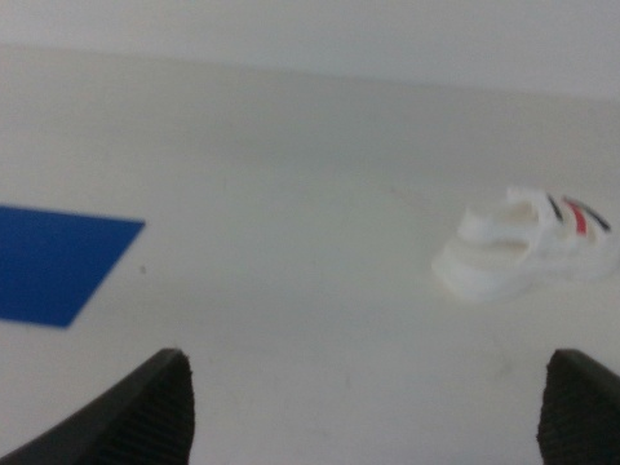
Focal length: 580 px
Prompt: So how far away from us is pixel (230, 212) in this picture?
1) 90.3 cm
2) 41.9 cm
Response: 2)

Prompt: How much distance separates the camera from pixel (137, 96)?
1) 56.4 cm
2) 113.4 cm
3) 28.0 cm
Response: 1)

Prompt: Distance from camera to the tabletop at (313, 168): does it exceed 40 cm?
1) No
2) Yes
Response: 2)

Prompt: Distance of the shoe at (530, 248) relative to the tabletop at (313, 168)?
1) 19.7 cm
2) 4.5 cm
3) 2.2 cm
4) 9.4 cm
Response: 1)

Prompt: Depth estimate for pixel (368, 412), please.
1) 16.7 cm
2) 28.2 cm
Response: 2)

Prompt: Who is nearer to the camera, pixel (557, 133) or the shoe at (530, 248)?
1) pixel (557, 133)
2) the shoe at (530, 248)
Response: 2)

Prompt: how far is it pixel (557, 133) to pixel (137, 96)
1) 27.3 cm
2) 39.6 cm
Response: 2)

